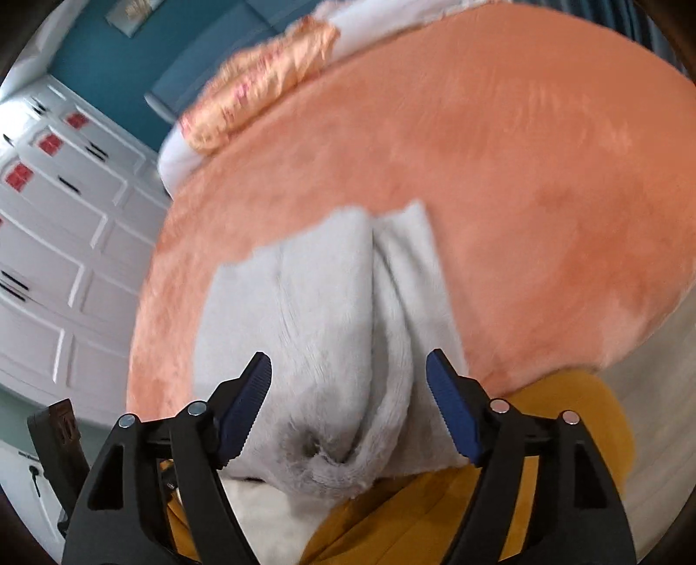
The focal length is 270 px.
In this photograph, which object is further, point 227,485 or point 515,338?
point 227,485

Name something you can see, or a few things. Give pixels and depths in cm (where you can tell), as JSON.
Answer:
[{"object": "gold patterned pillow", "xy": [261, 91], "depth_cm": 74.9}, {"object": "garment", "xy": [313, 322]}, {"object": "yellow cloth", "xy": [591, 402]}]

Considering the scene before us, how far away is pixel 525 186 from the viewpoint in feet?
0.682

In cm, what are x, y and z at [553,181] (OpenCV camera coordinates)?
(20.0, -9.9, 19.3)

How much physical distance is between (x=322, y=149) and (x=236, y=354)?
1.201ft

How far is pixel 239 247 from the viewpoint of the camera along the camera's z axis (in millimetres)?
433

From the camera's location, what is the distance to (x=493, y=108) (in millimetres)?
267

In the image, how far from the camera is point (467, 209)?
0.764 ft

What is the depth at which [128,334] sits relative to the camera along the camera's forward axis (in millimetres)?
1063

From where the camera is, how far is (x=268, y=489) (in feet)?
0.699

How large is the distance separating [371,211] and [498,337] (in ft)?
0.642

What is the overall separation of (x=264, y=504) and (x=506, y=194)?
1.336 feet

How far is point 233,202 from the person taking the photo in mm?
545

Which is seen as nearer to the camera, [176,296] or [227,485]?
[227,485]

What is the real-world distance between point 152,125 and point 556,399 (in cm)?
253.8

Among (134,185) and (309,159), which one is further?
(134,185)

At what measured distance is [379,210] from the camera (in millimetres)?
293

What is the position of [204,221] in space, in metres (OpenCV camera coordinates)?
(-0.380, -0.160, 0.616)
